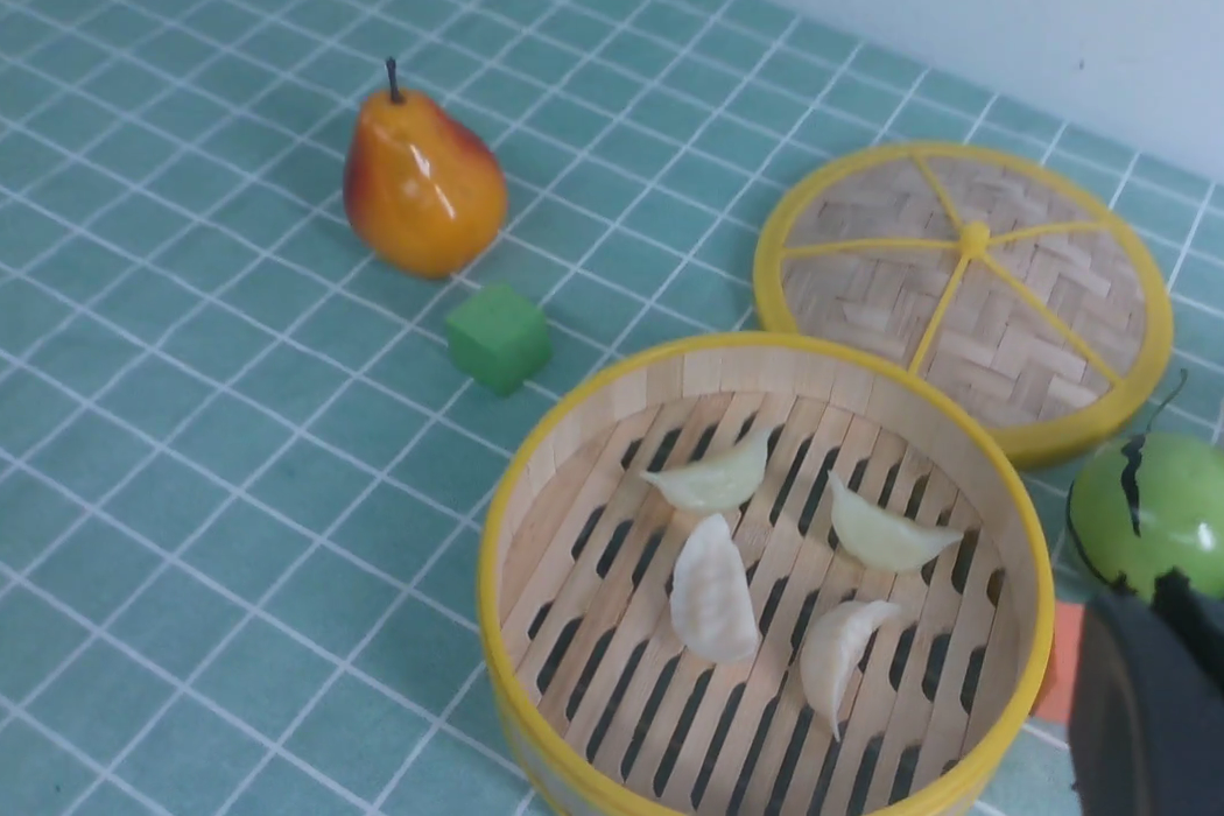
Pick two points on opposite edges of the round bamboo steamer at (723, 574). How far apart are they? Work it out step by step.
Actual span ≈ 21.8 cm
Endpoints: (479, 574), (1049, 574)
Apparent span = 1049 − 479 = 570 px
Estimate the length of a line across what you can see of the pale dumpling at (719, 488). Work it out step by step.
Actual span ≈ 2.5 cm
Endpoints: (708, 457), (728, 510)
Apparent span = √((728 − 708)² + (510 − 457)²) = 57 px
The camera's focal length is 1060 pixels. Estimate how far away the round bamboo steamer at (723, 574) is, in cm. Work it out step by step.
Distance from the camera = focal length × actual span ÷ apparent span = 1060 × 21.8 ÷ 570 = 40.5 cm
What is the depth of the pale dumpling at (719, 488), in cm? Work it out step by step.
Distance from the camera = focal length × actual span ÷ apparent span = 1060 × 2.5 ÷ 57 = 46.5 cm
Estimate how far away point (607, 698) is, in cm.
41.3
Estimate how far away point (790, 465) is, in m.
0.483
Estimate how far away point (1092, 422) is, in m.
0.506
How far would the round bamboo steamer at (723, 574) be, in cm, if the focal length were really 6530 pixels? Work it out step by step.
Distance from the camera = focal length × actual span ÷ apparent span = 6530 × 21.8 ÷ 570 = 249.7 cm
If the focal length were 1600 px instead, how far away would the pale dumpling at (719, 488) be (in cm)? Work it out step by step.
Distance from the camera = focal length × actual span ÷ apparent span = 1600 × 2.5 ÷ 57 = 70.2 cm
